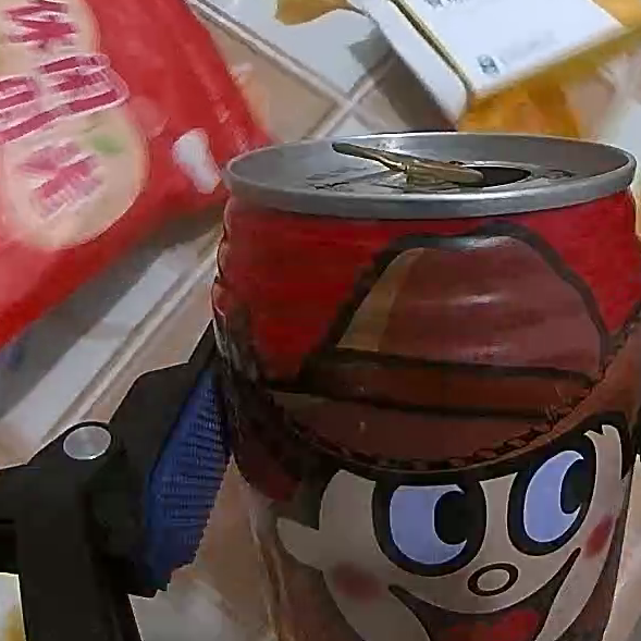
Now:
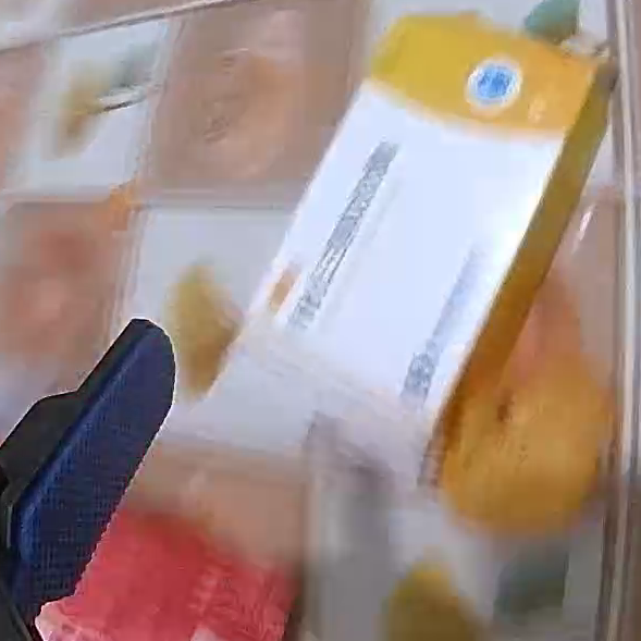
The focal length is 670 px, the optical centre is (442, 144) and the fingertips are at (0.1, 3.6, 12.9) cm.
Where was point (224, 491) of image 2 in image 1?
[262, 86]
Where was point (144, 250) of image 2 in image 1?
out of view
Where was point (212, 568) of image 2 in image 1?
[233, 108]
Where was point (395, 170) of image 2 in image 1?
out of view
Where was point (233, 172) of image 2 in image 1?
out of view
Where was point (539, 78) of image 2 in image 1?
out of view
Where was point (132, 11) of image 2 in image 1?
out of view
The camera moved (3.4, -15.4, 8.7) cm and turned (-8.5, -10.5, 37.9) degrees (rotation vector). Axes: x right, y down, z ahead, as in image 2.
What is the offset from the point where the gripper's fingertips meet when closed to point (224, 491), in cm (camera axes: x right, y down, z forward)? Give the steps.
Same point in image 1: (262, 86)
Lens distortion: too large to triangulate
Depth ~ 20.7 cm
Right of the camera ~ -7.8 cm
Down from the camera ~ 12.4 cm
From the fingertips = (right, down, depth) - fingertips = (-7.8, 12.4, 20.7) - (0.1, 3.6, 12.9) = (-7.9, 8.8, 7.8) cm
Between the fingers? no
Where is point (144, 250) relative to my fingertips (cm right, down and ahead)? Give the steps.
Same point in image 1: out of view, so can't triangulate
Depth ~ 25.6 cm
Right of the camera ~ -12.4 cm
Down from the camera ~ 4.4 cm
From the fingertips = (right, down, depth) - fingertips = (-12.4, 4.4, 25.6) - (0.1, 3.6, 12.9) = (-12.5, 0.8, 12.7) cm
Between the fingers? no
